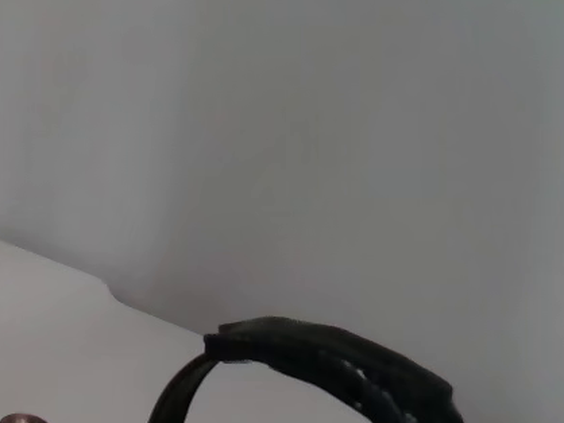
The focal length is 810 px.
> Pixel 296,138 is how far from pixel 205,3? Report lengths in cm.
12 cm
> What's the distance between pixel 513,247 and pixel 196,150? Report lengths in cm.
24 cm
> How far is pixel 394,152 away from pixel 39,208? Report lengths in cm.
34 cm
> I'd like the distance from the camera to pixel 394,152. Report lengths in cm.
50 cm
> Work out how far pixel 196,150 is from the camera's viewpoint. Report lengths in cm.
59 cm
